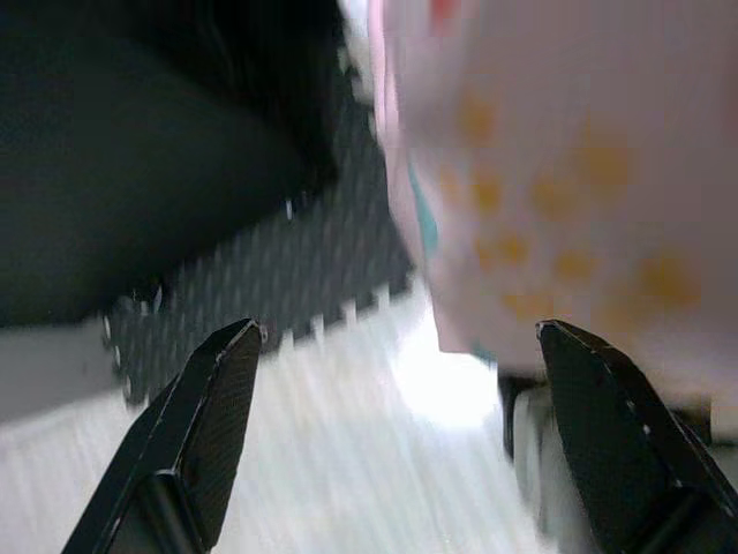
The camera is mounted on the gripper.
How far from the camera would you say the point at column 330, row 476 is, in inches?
about 25.3 inches
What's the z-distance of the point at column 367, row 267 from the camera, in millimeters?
about 637 millimeters
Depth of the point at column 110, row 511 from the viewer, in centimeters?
about 6.1 centimeters
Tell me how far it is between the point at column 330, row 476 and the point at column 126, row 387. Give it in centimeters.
about 35.5 centimeters
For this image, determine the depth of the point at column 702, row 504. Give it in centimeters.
about 6.3 centimeters
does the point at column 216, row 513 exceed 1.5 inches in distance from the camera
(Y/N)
Y
